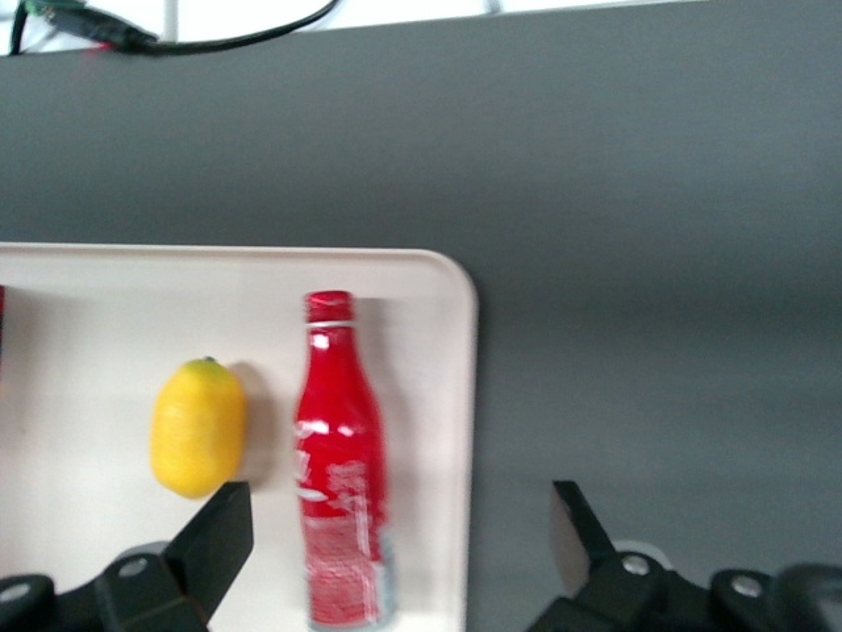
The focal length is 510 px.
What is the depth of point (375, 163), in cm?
33.7
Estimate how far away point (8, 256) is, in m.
0.36
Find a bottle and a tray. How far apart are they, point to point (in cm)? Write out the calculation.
Bottle: pixel (340, 457), depth ≈ 27.8 cm
Tray: pixel (100, 319), depth ≈ 35.0 cm
Offset in the image plane ≈ 19.5 cm
Depth offset = 35.0 − 27.8 = 7.2 cm
Distance = √(offset in the image plane² + depth offset²) = √(19.5² + 7.2²) = 20.8 cm
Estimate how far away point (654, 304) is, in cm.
31.1
